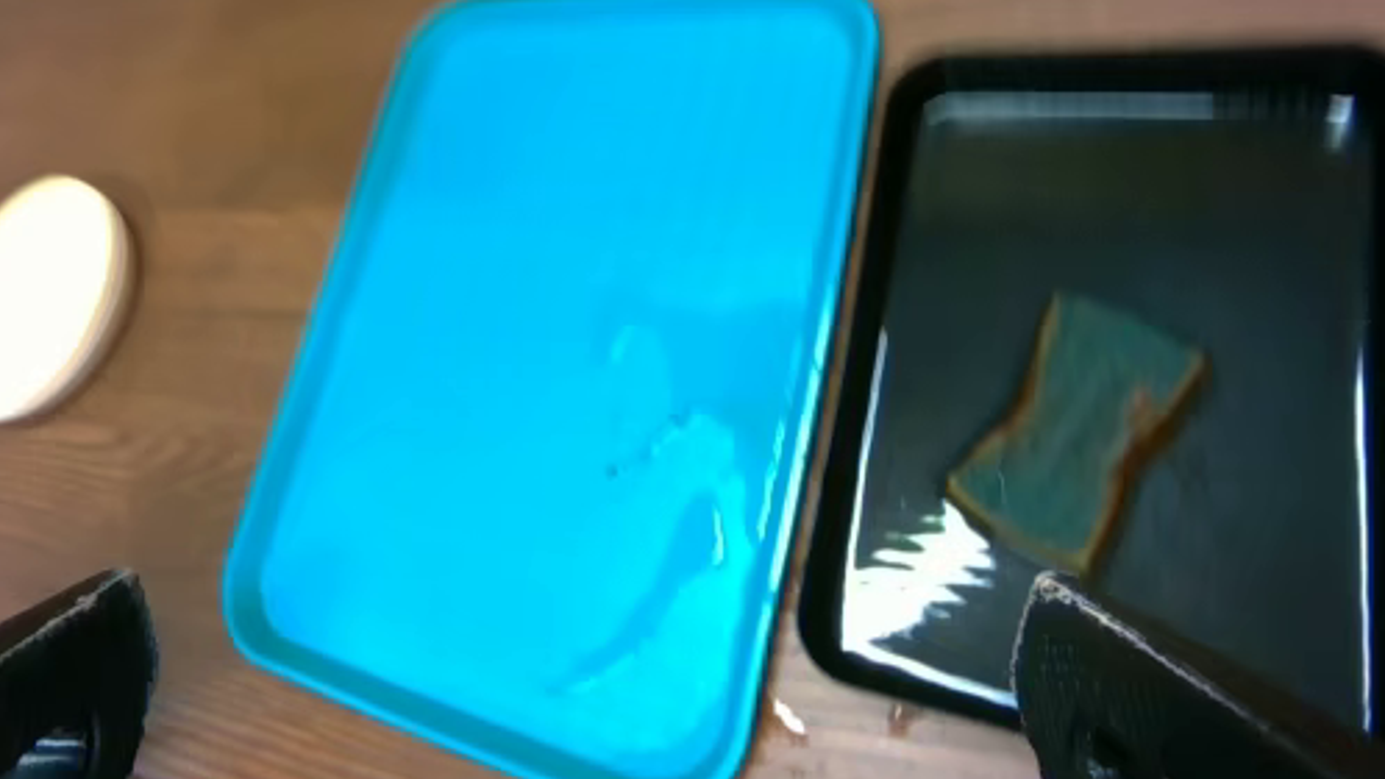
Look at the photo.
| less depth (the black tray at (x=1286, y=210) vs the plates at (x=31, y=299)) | black tray |
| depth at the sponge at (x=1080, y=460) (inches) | 12.8 |
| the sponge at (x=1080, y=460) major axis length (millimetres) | 97 |
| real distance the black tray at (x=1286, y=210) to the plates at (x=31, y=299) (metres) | 0.739 |
